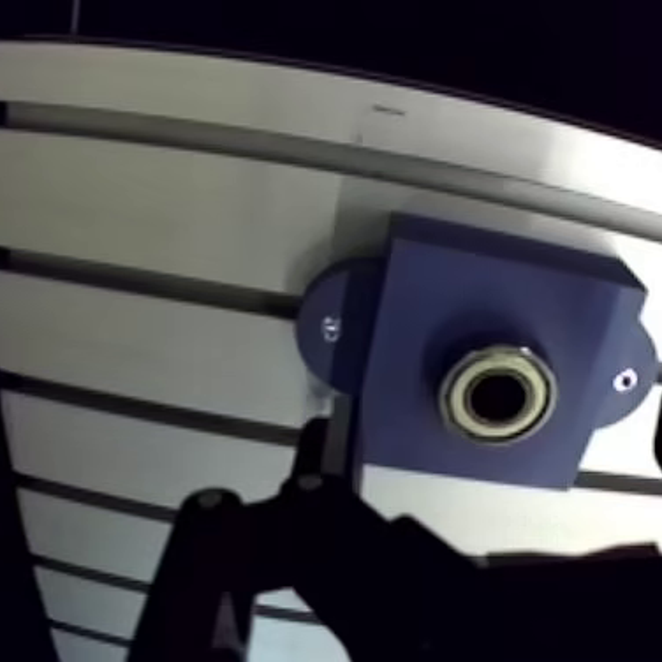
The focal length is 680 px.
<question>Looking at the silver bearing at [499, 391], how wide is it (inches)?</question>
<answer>approximately 1.3 in</answer>
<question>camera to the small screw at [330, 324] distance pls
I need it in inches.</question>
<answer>approximately 8.1 in</answer>
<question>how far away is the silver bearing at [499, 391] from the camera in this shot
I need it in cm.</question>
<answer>approximately 19.3 cm</answer>
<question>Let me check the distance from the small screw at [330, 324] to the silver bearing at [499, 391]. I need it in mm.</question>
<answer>approximately 54 mm</answer>
